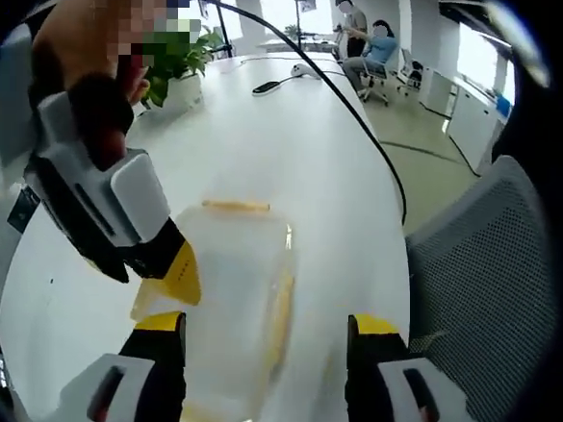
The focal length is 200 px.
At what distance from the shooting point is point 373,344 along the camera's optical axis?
72 millimetres

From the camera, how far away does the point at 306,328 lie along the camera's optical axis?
0.169 meters

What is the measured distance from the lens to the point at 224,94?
1.917ft

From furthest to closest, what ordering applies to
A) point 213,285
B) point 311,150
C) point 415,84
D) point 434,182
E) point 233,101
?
point 415,84
point 434,182
point 233,101
point 311,150
point 213,285

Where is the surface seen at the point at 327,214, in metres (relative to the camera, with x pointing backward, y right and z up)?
(-0.250, 0.058, -0.005)

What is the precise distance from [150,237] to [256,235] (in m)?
0.172

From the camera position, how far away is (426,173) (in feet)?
4.697

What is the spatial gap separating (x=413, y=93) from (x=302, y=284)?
4.322 m

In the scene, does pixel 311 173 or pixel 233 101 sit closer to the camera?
pixel 311 173

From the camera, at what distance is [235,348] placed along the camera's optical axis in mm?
158

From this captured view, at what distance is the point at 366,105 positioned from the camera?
2259 mm

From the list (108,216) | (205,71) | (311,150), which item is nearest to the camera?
(108,216)

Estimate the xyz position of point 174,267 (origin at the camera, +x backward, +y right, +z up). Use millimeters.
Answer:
(-91, -54, -29)

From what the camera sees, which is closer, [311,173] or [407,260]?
[407,260]

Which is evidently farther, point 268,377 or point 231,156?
point 231,156

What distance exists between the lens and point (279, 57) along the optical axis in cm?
105.3

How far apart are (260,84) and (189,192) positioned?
0.541m

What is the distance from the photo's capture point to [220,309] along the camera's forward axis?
184 mm

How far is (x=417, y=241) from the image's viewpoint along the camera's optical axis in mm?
209

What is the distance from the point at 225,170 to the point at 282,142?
0.379 ft

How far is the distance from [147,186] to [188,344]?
17.8 centimetres

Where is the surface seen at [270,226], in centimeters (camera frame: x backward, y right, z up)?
(-24.5, -1.3, -1.8)

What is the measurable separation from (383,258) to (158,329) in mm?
223
